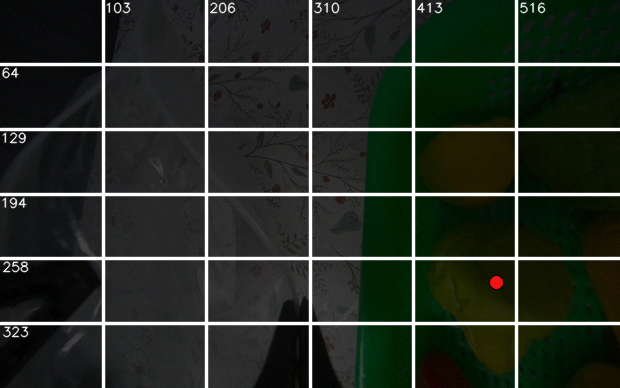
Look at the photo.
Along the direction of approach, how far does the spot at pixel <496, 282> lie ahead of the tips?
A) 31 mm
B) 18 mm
B)

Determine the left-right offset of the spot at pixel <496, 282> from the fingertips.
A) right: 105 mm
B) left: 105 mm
A)

